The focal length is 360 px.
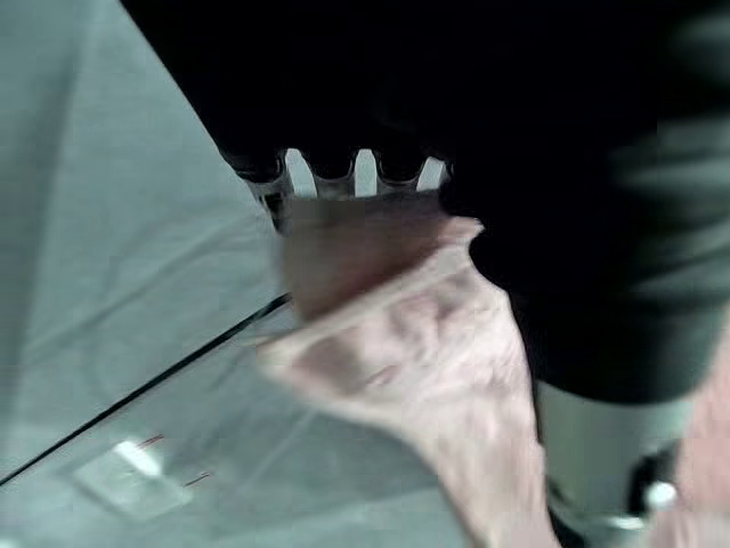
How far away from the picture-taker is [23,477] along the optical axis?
0.451 meters

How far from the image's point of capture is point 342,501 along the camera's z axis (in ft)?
1.266

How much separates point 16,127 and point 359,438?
0.348 m

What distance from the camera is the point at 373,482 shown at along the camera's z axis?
365 millimetres

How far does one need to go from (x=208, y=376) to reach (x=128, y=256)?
0.122 meters

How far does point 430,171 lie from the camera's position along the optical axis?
0.231 meters

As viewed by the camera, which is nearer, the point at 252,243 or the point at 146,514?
the point at 252,243

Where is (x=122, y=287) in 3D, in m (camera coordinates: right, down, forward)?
(-0.203, -0.006, 0.289)

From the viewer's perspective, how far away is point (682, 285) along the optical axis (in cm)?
5.3

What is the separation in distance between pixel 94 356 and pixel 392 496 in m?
0.320

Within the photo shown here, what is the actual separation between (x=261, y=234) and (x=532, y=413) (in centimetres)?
25.0

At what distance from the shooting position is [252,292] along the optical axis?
27.6 centimetres

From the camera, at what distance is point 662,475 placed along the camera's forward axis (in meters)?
0.070

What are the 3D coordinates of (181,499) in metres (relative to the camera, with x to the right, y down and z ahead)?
(-0.226, 0.242, 0.422)

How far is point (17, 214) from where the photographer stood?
269mm

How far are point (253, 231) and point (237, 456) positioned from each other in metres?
0.252

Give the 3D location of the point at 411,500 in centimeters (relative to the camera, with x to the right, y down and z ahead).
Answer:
(4.0, 21.3, 37.0)

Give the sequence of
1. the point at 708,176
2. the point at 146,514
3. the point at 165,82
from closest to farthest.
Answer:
the point at 708,176 < the point at 165,82 < the point at 146,514

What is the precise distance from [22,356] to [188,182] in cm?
27.6

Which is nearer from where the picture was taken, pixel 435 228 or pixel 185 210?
pixel 435 228

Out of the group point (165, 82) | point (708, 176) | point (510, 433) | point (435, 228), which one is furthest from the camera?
point (510, 433)

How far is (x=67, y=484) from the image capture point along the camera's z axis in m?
0.442

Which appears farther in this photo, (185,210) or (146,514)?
(146,514)
